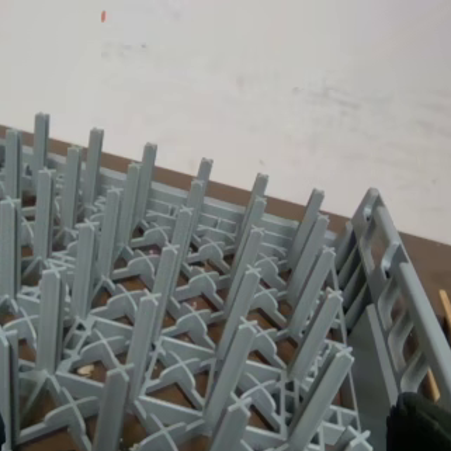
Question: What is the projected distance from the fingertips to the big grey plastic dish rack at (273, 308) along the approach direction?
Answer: ~25.0 cm.

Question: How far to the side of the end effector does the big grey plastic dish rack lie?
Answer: Right by 6.5 cm.

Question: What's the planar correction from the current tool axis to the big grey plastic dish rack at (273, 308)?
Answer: Right by 6.5 cm / down by 13.5 cm.

